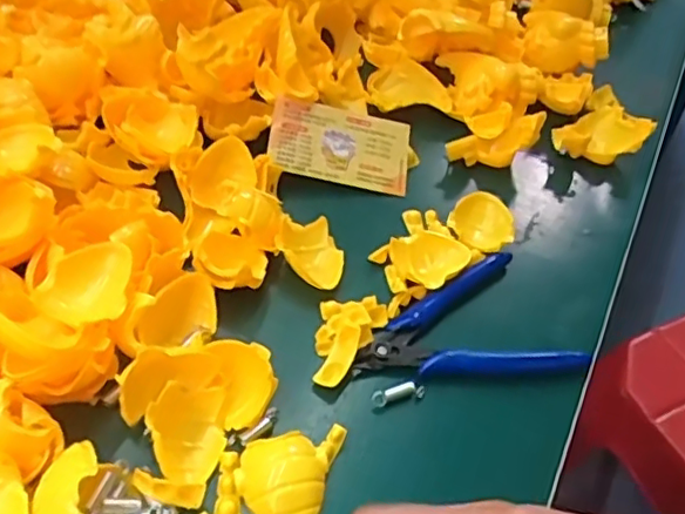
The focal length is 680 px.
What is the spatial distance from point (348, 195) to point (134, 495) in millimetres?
216

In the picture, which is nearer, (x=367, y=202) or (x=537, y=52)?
(x=367, y=202)

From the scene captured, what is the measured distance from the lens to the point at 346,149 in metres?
0.432

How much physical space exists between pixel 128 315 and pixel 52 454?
0.209 feet

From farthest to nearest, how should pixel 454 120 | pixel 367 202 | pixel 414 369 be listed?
pixel 454 120, pixel 367 202, pixel 414 369

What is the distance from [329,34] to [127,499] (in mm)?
363

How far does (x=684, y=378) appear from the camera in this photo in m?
0.660

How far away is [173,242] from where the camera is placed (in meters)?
0.353

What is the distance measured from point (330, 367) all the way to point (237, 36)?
233mm

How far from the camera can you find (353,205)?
423mm

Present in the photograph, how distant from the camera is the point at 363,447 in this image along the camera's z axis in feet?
1.051

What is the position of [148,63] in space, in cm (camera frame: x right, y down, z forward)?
(-12.3, -12.2, 43.7)

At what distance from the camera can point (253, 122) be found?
424 mm

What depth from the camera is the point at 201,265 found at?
0.347m

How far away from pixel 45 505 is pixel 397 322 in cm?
18.2

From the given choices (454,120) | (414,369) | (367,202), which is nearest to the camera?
(414,369)

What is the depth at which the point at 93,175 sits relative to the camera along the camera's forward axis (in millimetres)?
386

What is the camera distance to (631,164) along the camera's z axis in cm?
46.3

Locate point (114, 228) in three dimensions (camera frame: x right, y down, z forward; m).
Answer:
(-0.116, -0.015, 0.354)

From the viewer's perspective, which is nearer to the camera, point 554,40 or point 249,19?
point 249,19

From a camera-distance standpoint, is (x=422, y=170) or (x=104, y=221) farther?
(x=422, y=170)

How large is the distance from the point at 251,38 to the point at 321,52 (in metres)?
0.056

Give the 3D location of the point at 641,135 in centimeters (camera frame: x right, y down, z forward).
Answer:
(20.4, -8.3, 45.4)
